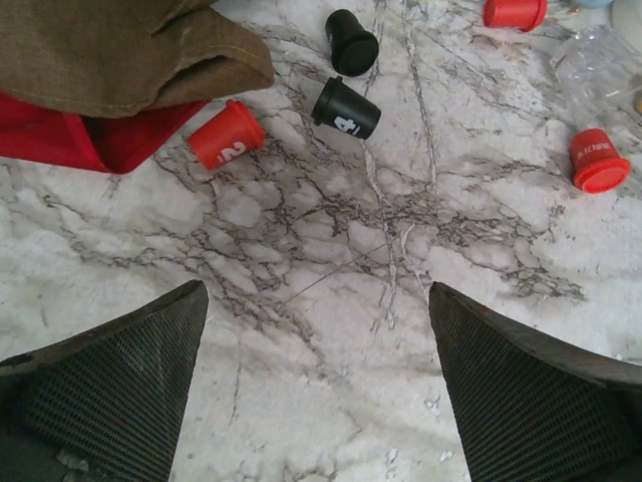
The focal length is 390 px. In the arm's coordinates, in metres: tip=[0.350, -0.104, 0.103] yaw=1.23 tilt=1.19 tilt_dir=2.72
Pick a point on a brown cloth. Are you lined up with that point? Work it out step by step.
Brown cloth: at (87, 57)
Where the gripper would land, going straight down: (280, 319)
Offset right in the image ~ -0.125 m
Offset up in the image ~ 0.151 m
Image right, in the arm's axes = (cos(yaw), sin(yaw)) = (cos(1.23), sin(1.23)) = (0.334, 0.942)
Image up, in the arm's axes = (-sin(yaw), cos(yaw)) = (-0.942, 0.334)
Move = offset right * image right + offset up * image up = -0.125 * (0.334, 0.942) + 0.151 * (-0.942, 0.334) = (-0.184, -0.067) m
Goal = tip + move = (0.350, -0.104) + (-0.184, -0.067) = (0.166, -0.171) m
Length of the move = sqrt((-0.184)**2 + (-0.067)**2) = 0.196 m
Lined up (within 0.02 m)? 0.196 >= 0.02, so no
